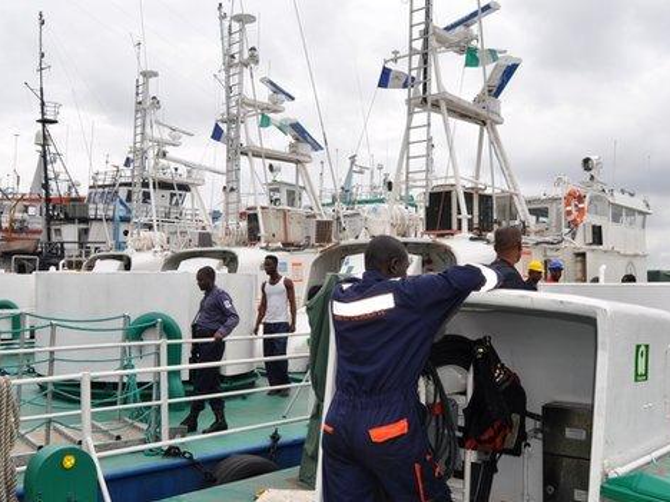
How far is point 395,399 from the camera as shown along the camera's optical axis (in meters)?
3.35

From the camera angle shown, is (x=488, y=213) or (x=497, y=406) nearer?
(x=497, y=406)

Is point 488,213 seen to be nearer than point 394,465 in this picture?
No

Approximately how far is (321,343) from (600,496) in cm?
221

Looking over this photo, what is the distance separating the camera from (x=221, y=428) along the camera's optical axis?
7091 mm

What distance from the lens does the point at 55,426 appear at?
6.93 m

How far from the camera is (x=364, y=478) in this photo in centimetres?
345

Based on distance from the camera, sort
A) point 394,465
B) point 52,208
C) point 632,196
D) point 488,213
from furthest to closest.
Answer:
point 52,208, point 632,196, point 488,213, point 394,465

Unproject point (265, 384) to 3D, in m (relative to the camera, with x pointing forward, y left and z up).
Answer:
(9.98, 0.95, -1.81)

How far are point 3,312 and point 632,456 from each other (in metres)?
8.46

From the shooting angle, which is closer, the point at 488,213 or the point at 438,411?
the point at 438,411

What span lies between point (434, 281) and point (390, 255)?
0.37 metres

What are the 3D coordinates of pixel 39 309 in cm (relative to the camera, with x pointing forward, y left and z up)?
(898, 366, -73)

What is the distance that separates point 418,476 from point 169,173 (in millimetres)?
29248

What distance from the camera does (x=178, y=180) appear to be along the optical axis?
2275cm

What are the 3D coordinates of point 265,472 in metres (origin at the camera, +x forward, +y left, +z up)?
(6.27, 0.59, -1.90)

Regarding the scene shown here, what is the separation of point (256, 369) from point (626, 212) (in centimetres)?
1013

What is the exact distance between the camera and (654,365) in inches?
141

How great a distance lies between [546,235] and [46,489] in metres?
12.3

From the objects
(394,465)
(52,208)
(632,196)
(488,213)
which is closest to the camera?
(394,465)

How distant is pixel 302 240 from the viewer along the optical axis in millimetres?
18311

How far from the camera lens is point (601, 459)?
3.08 m

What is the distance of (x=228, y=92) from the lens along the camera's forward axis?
1835cm
